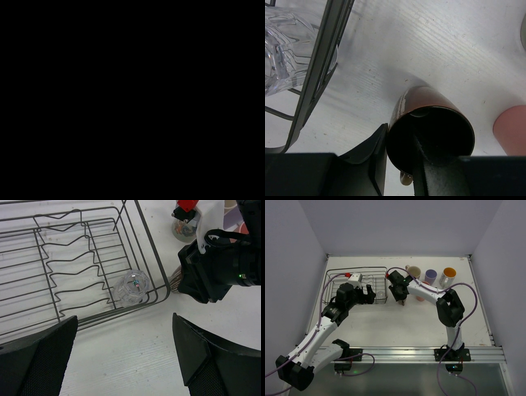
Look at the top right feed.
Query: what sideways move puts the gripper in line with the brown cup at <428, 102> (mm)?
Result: 22 to the right
